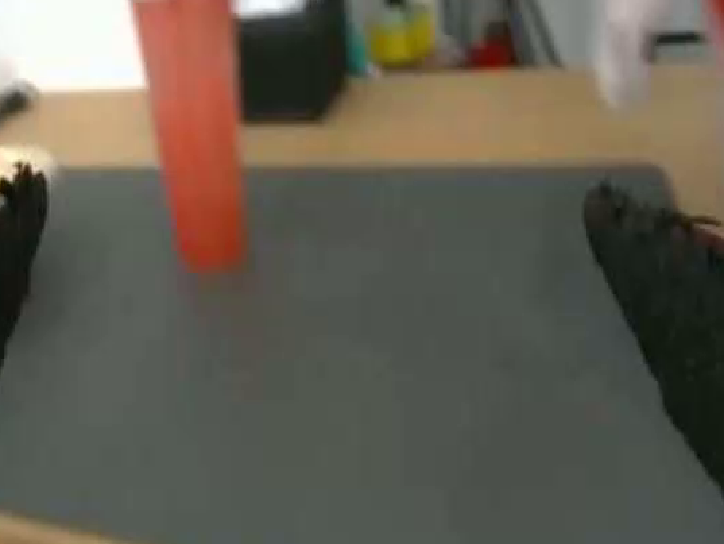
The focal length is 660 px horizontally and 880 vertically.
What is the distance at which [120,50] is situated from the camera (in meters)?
0.967

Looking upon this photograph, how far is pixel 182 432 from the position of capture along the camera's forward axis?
0.389 meters

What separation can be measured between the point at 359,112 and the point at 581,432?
46.7 cm

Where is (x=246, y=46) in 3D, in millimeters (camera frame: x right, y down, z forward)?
(-138, -200, 752)

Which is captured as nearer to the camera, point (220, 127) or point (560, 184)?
point (220, 127)

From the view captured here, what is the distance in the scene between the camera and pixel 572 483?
34.9 cm

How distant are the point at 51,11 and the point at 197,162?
26.14 inches

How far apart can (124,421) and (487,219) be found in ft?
1.010

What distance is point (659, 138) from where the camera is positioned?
638mm

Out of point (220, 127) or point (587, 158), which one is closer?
point (220, 127)

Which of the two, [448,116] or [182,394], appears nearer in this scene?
[182,394]

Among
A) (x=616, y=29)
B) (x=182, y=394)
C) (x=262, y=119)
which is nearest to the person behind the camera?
(x=616, y=29)

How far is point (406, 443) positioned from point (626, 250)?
26.6 centimetres

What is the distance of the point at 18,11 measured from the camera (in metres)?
0.983

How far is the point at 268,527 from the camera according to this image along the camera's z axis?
334mm

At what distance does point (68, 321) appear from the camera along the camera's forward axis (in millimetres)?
485

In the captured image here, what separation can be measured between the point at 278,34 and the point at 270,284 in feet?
1.051

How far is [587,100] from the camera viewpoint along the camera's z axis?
728 millimetres

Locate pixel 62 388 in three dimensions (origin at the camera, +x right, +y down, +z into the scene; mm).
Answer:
(-204, 60, 426)

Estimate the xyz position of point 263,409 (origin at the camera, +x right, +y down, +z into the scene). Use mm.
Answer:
(-61, 62, 399)

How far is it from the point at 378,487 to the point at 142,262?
0.943ft

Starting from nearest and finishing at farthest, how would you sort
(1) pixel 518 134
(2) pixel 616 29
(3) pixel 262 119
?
(2) pixel 616 29 → (1) pixel 518 134 → (3) pixel 262 119

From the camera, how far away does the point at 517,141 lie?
0.663 meters
